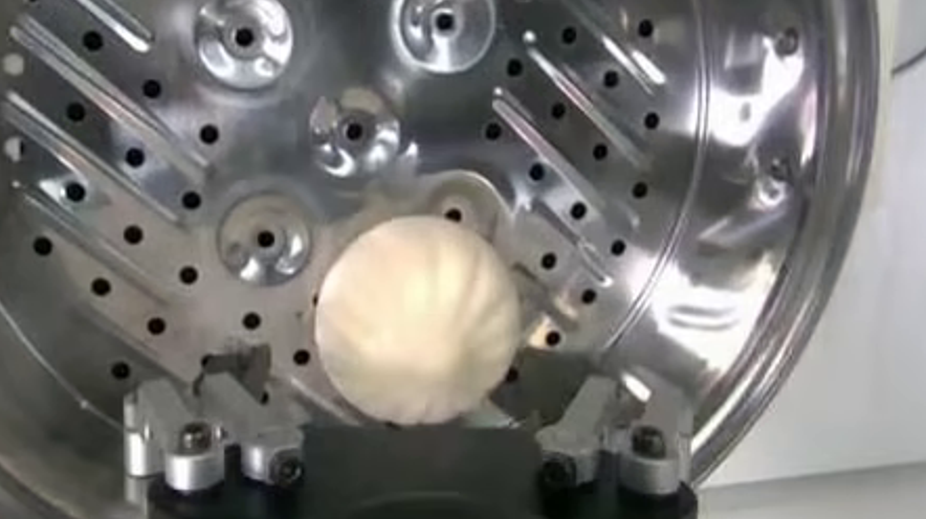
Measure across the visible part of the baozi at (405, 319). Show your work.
Real size ≈ 7.3 cm
Opposite edges: (315, 319), (522, 319)
Apparent size = 522 − 315 = 207 px
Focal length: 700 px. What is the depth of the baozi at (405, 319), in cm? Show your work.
Depth = focal length × real size / apparent size = 700 × 7.3 / 207 = 24.7 cm
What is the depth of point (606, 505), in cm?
14.2
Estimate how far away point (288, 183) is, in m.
0.254
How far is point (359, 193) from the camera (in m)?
0.260
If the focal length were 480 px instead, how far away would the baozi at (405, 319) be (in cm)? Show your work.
Depth = focal length × real size / apparent size = 480 × 7.3 / 207 = 16.9 cm
